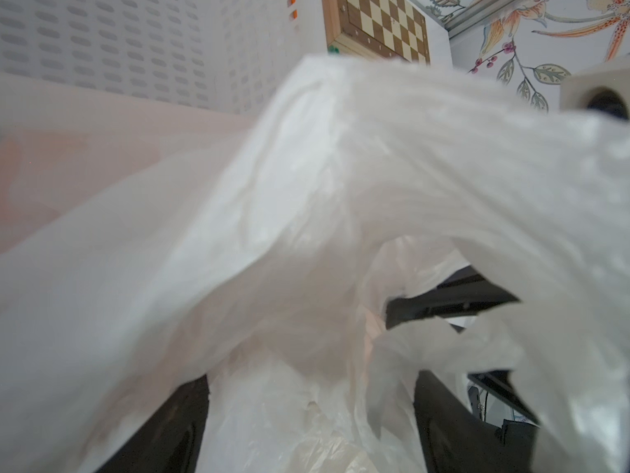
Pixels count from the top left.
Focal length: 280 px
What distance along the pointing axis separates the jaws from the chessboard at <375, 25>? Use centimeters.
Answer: 40.3
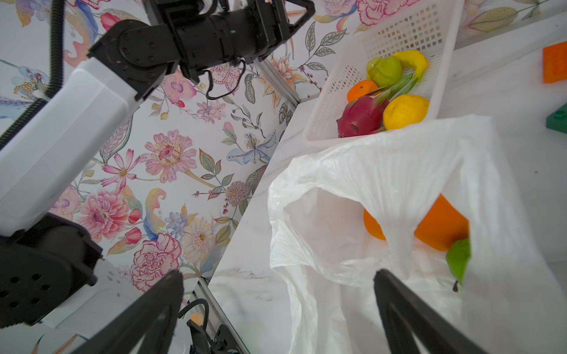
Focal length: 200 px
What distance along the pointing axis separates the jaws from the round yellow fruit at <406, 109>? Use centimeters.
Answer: 28.7
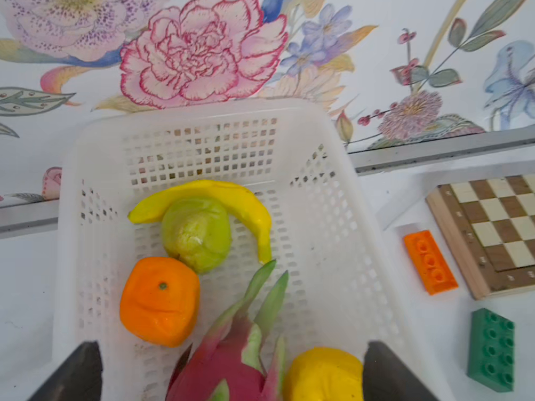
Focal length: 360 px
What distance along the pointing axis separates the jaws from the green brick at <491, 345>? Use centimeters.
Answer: 17.2
